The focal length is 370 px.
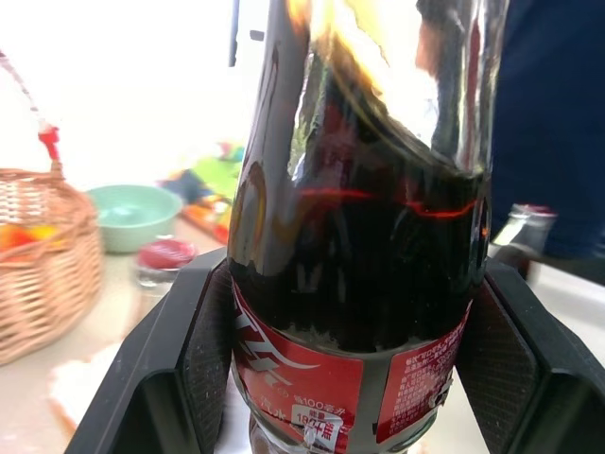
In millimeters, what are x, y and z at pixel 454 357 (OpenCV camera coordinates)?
(30, 26, 74)

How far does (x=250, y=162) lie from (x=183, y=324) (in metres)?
0.03

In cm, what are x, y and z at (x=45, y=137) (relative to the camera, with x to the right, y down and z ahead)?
(-25.6, -9.1, 37.3)

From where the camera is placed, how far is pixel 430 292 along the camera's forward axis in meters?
0.06

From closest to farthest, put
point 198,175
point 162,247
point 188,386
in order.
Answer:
point 188,386 → point 162,247 → point 198,175

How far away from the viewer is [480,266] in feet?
0.22

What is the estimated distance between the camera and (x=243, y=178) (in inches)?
2.65

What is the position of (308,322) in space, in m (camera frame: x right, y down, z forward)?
(0.001, 0.016, 0.062)

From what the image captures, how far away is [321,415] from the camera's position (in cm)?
6.9

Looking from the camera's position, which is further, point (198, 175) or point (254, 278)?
point (198, 175)

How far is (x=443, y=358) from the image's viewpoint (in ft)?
0.23

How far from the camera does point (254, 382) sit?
0.07m

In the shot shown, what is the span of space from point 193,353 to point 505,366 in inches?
2.13

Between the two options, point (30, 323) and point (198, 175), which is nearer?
point (30, 323)

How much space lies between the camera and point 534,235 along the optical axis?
1.142 feet

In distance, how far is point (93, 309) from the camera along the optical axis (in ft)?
1.24

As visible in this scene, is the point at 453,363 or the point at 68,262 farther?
the point at 68,262

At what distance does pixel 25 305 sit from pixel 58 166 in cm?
16.1

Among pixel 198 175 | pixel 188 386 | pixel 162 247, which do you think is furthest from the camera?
pixel 198 175

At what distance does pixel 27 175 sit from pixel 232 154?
0.855ft

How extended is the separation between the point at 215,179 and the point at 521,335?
50.0cm

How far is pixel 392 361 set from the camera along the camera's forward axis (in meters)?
0.06
